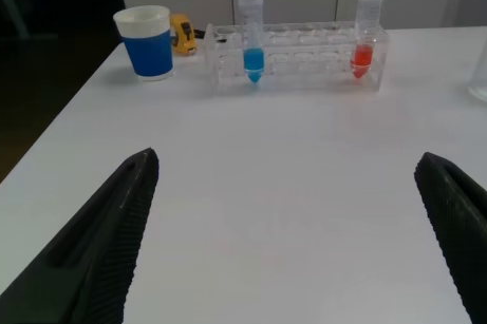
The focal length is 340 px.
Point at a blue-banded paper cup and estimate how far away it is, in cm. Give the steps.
Location: (142, 21)
Edge pixels: (141, 7), (145, 79)
Apparent size = sqrt((145 - 141)^2 + (79 - 7)^2) = 72 px
Real size ≈ 10.6 cm
Depth = focal length * real size / apparent size = 340 * 10.6 / 72 = 50.1 cm
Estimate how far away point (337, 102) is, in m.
0.443
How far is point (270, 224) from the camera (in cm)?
29.0
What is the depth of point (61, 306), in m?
0.062
